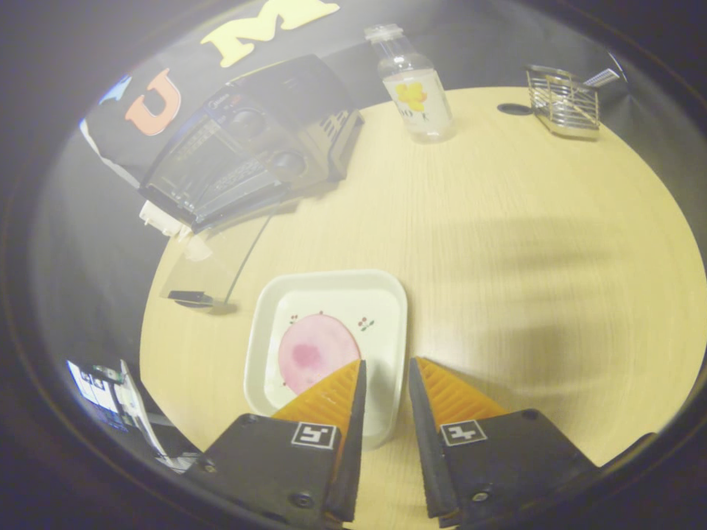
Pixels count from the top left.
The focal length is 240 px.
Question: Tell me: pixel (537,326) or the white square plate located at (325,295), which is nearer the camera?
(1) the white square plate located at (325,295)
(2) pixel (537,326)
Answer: 2

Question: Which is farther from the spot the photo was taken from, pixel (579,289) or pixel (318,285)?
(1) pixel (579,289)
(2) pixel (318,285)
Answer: 2

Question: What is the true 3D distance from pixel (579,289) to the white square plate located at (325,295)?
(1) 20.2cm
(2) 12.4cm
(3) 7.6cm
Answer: 1

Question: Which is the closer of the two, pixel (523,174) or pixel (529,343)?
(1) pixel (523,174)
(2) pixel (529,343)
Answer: 2

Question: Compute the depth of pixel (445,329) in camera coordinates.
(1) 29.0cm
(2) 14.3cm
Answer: 2

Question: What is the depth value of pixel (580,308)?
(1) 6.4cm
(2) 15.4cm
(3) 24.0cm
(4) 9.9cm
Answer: 4

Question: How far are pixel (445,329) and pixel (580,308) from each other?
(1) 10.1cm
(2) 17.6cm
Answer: 1

